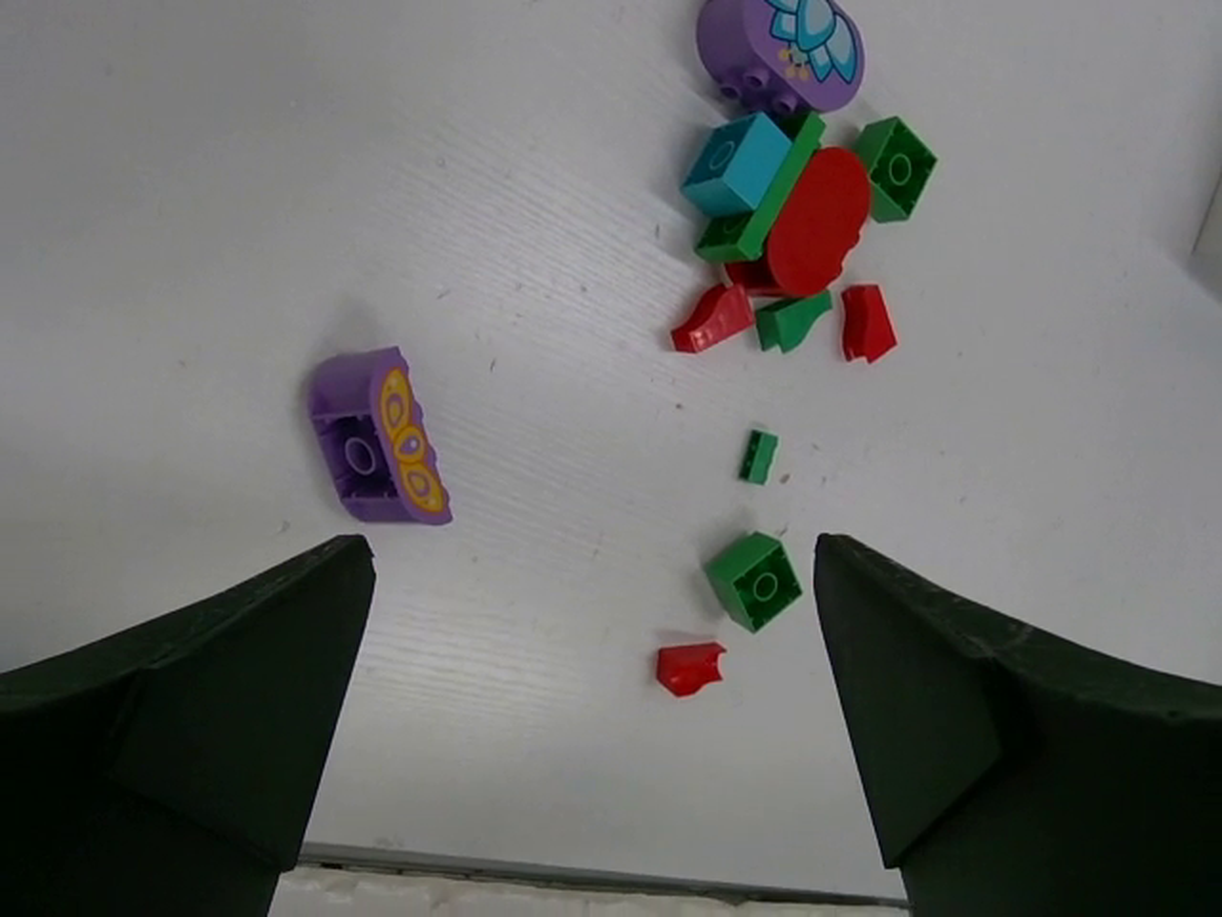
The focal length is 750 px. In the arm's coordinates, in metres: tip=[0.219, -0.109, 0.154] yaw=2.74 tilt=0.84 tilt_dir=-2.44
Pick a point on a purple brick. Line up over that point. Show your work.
Purple brick: at (379, 436)
Going straight down, the gripper lands at: (440, 465)
Error right in the picture ≈ -0.022 m
Error up in the picture ≈ 0.013 m
Picture right, in the arm's axes = (cos(yaw), sin(yaw)) = (cos(2.74), sin(2.74)) = (-0.920, 0.391)
Picture up, in the arm's axes = (-sin(yaw), cos(yaw)) = (-0.391, -0.920)
Move = error right × picture right + error up × picture up = -0.022 × (-0.920, 0.391) + 0.013 × (-0.391, -0.920) = (0.015, -0.021) m
New position = tip + move = (0.219, -0.109) + (0.015, -0.021) = (0.234, -0.130) m
Length of the move = √(0.015² + (-0.021)²) = 0.026 m
Lined up before the move (within 0.02 m)? 0.026 ≥ 0.02, so no
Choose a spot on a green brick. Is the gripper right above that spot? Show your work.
Green brick: at (753, 579)
Going straight down, the gripper lands at: (440, 465)
Error right in the picture ≈ 0.140 m
Error up in the picture ≈ -0.064 m
Picture right, in the arm's axes = (cos(yaw), sin(yaw)) = (cos(2.74), sin(2.74)) = (-0.920, 0.391)
Picture up, in the arm's axes = (-sin(yaw), cos(yaw)) = (-0.391, -0.920)
Move = error right × picture right + error up × picture up = 0.140 × (-0.920, 0.391) + (-0.064) × (-0.391, -0.920) = (-0.104, 0.114) m
New position = tip + move = (0.219, -0.109) + (-0.104, 0.114) = (0.115, 0.005) m
Length of the move = √((-0.104)² + 0.114²) = 0.154 m
Lined up (within 0.02 m)? 0.154 ≥ 0.02, so no
